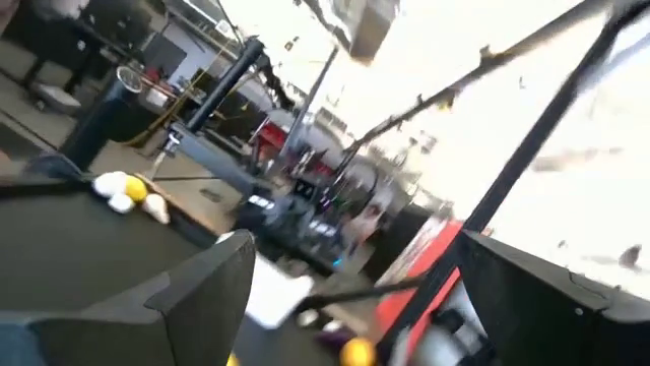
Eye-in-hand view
the spot at pixel (473,97) depth = 3.96 m
the spot at pixel (351,115)/the spot at pixel (100,106) closer to camera = The spot at pixel (100,106)
camera depth of the spot at pixel (202,17) = 4.57 m
true distance the spot at pixel (202,17) to the spot at pixel (505,329) = 5.40 m
direct distance the spot at pixel (501,37)–the spot at pixel (540,14) = 0.43 m
nearer the camera, the spot at pixel (540,14) or the spot at pixel (501,37) = The spot at pixel (540,14)
the spot at pixel (505,329) z-depth = 0.08 m
